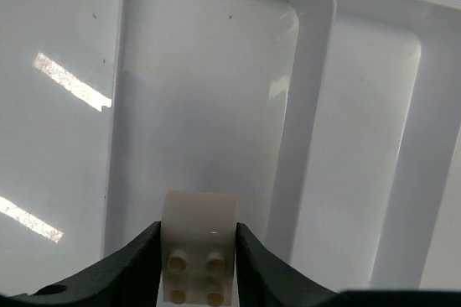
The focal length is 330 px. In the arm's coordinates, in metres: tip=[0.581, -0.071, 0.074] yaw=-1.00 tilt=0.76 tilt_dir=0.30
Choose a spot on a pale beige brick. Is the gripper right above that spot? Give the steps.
Pale beige brick: pixel (198, 250)
Spot straight below the gripper: (198, 228)
Error right in the image ≈ -0.003 m
Error up in the image ≈ -0.004 m
Image right, in the arm's axes = (cos(yaw), sin(yaw)) = (cos(-1.00), sin(-1.00)) = (0.540, -0.841)
Image up, in the arm's axes = (-sin(yaw), cos(yaw)) = (0.841, 0.540)
Move = error right × image right + error up × image up = -0.003 × (0.540, -0.841) + (-0.004) × (0.841, 0.540) = (-0.005, 0.000) m
New position = tip + move = (0.581, -0.071) + (-0.005, 0.000) = (0.576, -0.071) m
Length of the move = √((-0.005)² + 0.000²) = 0.005 m
Lined up (within 0.02 m)? 0.005 < 0.02, so yes
